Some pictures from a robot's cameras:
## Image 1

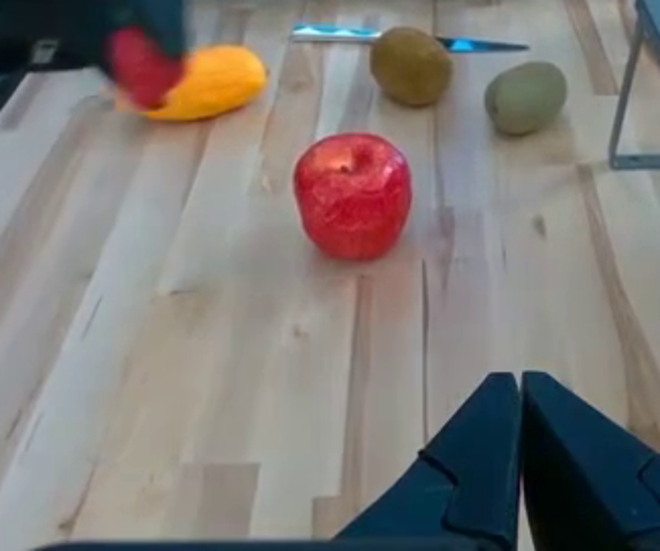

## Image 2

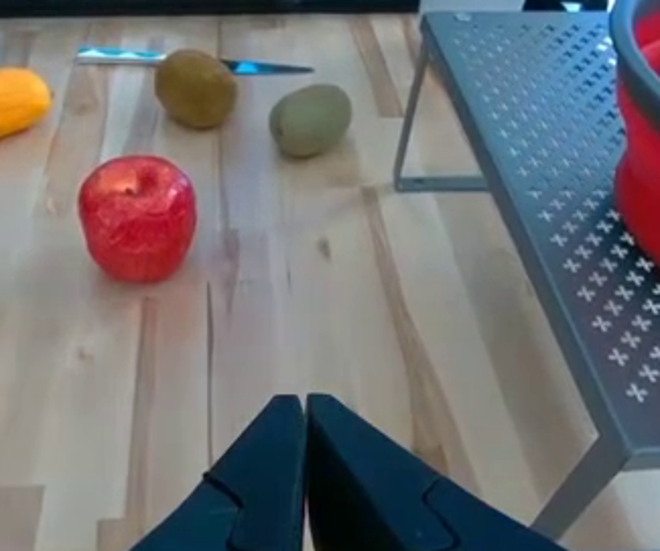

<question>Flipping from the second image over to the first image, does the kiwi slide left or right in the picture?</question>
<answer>Right</answer>
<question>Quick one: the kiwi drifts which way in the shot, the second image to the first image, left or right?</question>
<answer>Right</answer>
